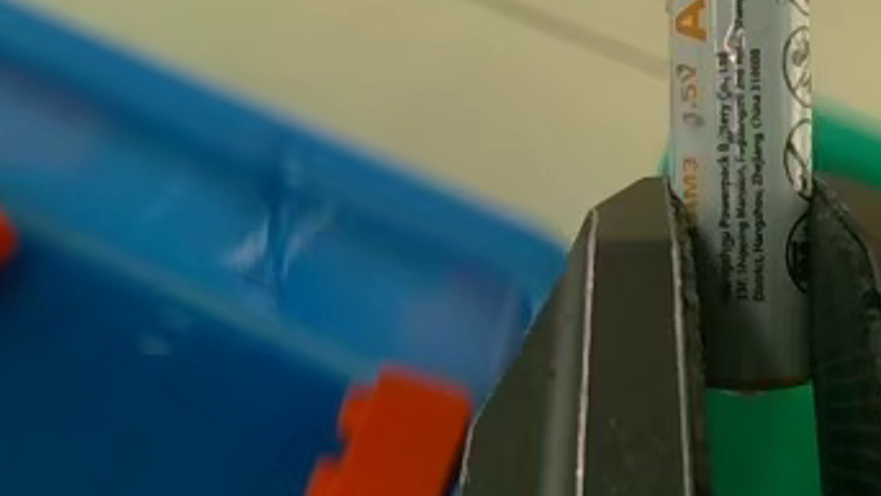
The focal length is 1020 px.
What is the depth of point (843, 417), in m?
0.074
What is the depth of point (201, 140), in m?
0.212
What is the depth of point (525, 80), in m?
0.254
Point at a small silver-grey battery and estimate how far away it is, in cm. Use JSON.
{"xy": [741, 134], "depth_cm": 9.0}
